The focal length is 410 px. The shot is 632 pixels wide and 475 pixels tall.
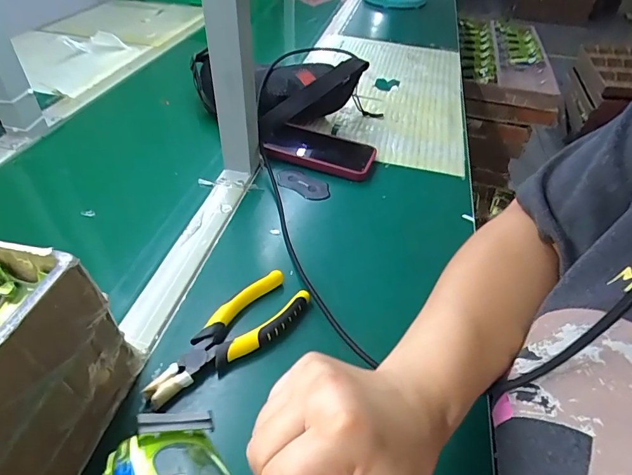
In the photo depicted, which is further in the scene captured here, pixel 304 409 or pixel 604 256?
pixel 604 256

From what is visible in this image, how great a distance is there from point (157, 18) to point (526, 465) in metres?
1.063

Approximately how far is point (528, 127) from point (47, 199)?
1.152 metres

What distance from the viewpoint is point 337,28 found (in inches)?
41.66

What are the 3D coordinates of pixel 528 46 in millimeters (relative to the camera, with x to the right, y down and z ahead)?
(671, -603, 1310)

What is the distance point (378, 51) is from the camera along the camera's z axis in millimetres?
926

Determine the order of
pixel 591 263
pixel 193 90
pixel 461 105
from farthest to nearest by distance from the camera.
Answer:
pixel 461 105
pixel 193 90
pixel 591 263

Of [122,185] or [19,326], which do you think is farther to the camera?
[122,185]

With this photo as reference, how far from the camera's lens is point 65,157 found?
652 millimetres

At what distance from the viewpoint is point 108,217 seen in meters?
0.760

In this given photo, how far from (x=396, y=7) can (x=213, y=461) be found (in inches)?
49.75

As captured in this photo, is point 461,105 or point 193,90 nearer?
point 193,90

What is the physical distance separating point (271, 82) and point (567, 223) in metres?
0.464

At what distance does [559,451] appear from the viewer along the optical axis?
0.222 m

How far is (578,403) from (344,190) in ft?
1.279

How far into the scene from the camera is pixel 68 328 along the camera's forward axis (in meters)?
0.244

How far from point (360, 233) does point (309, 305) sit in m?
0.137

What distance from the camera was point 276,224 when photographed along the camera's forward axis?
511 mm

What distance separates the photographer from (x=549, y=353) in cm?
24.2

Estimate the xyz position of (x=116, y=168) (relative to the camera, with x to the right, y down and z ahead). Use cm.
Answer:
(-33.7, -11.6, 69.9)

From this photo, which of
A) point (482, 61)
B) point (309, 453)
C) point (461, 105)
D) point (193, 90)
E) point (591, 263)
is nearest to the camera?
point (309, 453)

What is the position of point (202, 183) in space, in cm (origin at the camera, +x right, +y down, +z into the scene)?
(-15.3, -7.2, 55.8)

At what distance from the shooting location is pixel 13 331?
21.0 cm
